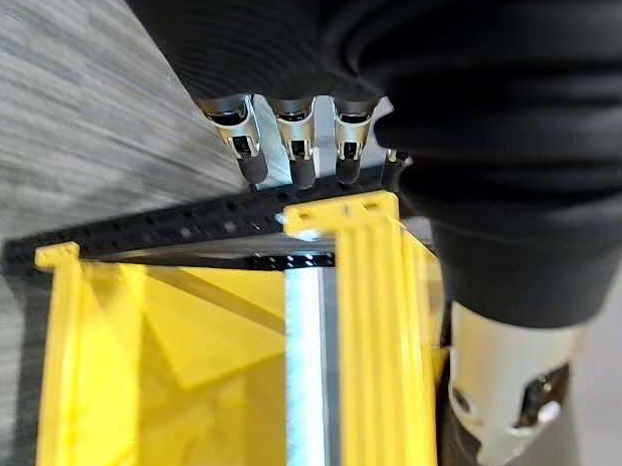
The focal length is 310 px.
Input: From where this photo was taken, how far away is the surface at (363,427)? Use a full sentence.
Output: The distance from the camera to the surface at (363,427) is 18.9 centimeters.
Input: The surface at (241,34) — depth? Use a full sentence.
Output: From where the picture was taken, the surface at (241,34) is about 6.7 centimeters away.
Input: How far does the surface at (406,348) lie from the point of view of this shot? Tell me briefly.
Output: The surface at (406,348) is at a depth of 18.6 centimeters.
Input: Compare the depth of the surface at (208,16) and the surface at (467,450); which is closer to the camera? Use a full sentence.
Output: Of the surface at (467,450) and the surface at (208,16), the one nearer the lens is the surface at (208,16).
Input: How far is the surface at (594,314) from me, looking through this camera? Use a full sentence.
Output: Relative to the camera, the surface at (594,314) sits at a depth of 6.6 centimeters.
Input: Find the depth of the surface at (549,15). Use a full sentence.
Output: In camera coordinates, the surface at (549,15) has a depth of 4.0 centimeters.
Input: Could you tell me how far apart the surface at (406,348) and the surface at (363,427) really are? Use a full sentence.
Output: The vector from the surface at (406,348) to the surface at (363,427) has a length of 5.7 centimeters.
